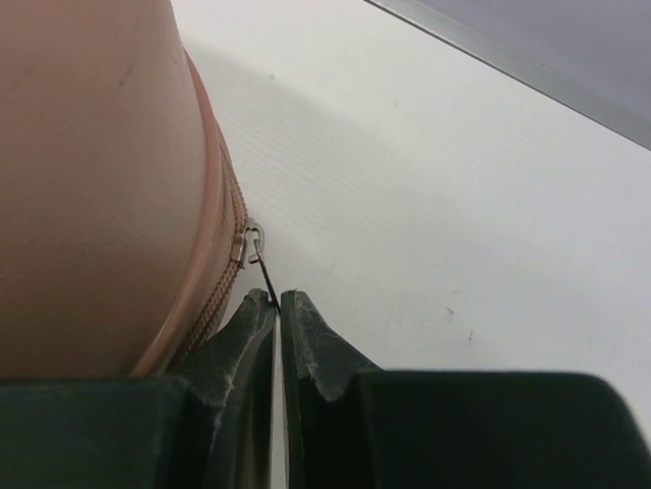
[request] In this picture, how far from the camera is point (313, 331)? No need to be exact. Write numbers in words.
[reply] One hundred two millimetres.
[request] Point (489, 74) further away than point (397, 319)?
[reply] Yes.
[request] I want to know how far point (531, 311) is from point (542, 344). No need to be exact. Write numbers in words.
[reply] Nineteen millimetres.
[request] Depth estimate for point (531, 311), please. No need to be exact. Write numbers in words.
[reply] Two hundred fifty-six millimetres.
[request] What is the distance between the camera and point (271, 168)? No need to be exact. Write numbers in words.
[reply] Two hundred sixty-one millimetres.
[request] what's the gap in depth from point (542, 344) to point (447, 79)
No need to be exact. Write numbers in words.
[reply] Forty-seven millimetres.
[request] Taking depth into account, what's the distance between point (397, 319) and point (489, 74)? No need to be exact. Write numbers in words.
[reply] One hundred eighty millimetres.
[request] How far is point (313, 331) located from point (447, 79)? No need to be exact. Write numbers in words.
[reply] Two hundred forty-nine millimetres.
